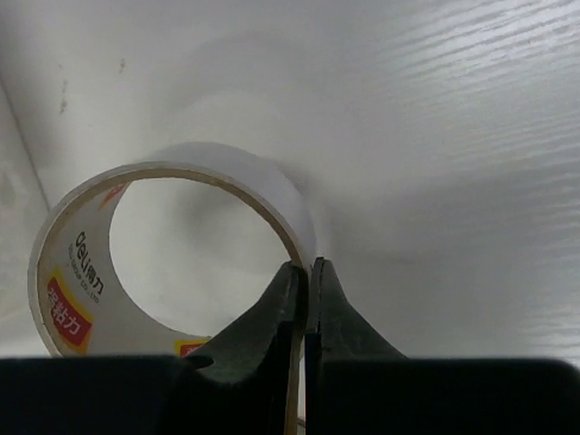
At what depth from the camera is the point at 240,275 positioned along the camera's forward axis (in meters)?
0.235

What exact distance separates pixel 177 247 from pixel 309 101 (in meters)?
0.103

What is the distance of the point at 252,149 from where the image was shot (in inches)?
8.65

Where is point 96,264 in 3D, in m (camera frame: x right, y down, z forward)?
(-0.070, 0.017, 0.175)

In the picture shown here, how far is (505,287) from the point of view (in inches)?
7.27

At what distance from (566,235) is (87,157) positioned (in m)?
0.236

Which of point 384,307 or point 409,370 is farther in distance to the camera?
point 384,307

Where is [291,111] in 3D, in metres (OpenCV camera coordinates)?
(0.001, -0.047, 0.208)

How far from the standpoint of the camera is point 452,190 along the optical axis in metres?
0.186

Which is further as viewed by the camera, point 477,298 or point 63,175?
point 63,175

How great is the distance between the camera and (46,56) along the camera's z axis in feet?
0.854

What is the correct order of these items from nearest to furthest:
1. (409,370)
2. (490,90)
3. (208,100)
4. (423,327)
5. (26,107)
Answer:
(409,370)
(490,90)
(423,327)
(208,100)
(26,107)

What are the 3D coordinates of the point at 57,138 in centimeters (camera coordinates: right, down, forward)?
(-12.8, -4.4, 26.8)

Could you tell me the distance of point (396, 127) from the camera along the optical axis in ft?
0.626

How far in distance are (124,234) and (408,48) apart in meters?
0.175

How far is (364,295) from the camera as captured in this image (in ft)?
0.689

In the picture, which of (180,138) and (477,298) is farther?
(180,138)

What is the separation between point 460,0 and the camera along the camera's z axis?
172 millimetres

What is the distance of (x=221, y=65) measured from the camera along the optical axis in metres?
0.219

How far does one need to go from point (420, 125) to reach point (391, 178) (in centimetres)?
2.5

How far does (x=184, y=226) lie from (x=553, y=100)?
17.6 cm

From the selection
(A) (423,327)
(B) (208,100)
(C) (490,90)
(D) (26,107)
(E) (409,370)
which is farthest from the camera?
(D) (26,107)

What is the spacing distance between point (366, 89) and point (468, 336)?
0.370 ft
